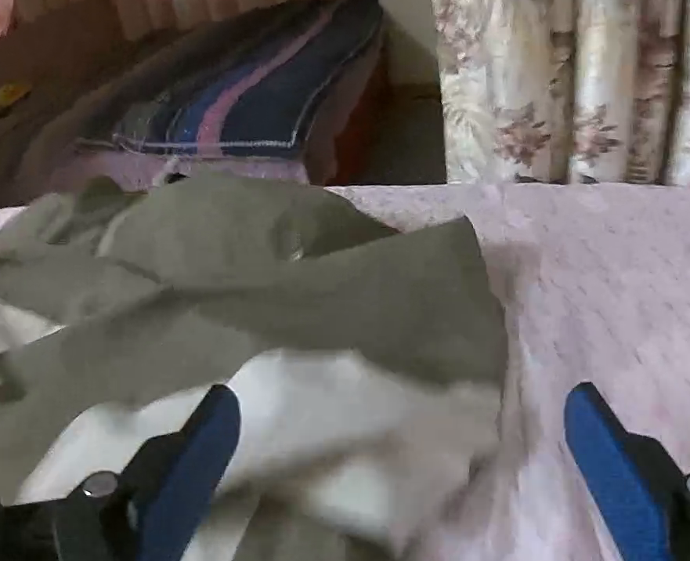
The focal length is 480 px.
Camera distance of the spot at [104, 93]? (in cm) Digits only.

185.7

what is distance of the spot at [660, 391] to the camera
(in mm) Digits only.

232

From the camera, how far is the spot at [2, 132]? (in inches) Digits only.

74.7

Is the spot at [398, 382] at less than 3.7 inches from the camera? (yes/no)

No.

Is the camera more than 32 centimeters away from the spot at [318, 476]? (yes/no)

No.

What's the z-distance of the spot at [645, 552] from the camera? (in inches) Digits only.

2.4

